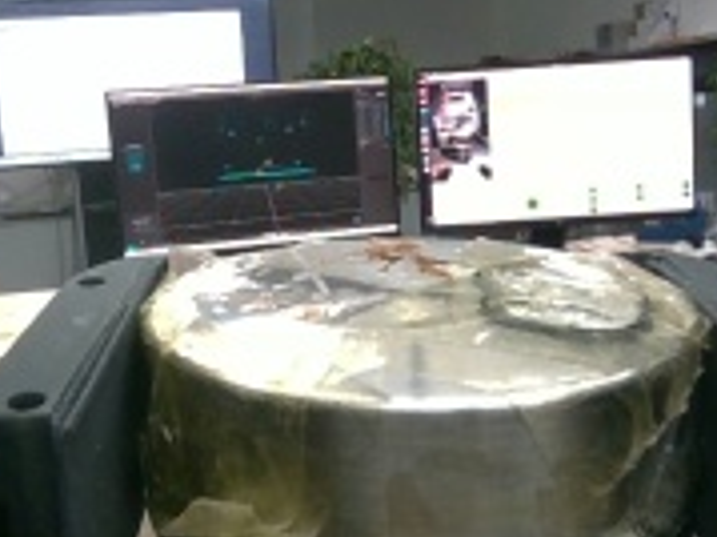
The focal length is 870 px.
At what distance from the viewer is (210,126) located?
78.42 inches

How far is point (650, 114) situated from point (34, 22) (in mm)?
3287

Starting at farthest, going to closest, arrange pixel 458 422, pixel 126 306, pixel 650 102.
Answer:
pixel 650 102 → pixel 126 306 → pixel 458 422

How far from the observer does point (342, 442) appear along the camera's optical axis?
6.7 cm

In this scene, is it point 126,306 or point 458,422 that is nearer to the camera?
point 458,422

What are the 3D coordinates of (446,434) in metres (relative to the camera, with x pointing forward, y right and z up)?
(0.066, 0.007, -0.013)

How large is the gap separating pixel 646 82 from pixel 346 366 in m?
1.740

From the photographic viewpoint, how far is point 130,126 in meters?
1.952

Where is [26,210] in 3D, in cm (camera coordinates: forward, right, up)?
(449.2, -174.5, 30.5)

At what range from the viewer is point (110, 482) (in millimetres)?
80

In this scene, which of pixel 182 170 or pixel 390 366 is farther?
pixel 182 170

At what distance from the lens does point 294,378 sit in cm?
7.0

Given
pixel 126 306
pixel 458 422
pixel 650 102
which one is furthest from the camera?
pixel 650 102

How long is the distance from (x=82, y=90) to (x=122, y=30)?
349mm

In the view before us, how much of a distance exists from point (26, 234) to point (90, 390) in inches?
188.63

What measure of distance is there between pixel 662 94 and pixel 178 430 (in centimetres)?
175.0

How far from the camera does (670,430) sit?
7.6 cm

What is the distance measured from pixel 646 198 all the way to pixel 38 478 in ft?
5.723

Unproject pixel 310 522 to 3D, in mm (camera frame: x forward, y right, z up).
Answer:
(69, -4, -20)

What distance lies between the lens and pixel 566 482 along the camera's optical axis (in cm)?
6.9

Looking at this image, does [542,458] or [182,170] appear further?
[182,170]

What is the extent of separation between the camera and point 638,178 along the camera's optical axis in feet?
5.580

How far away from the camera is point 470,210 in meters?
1.708
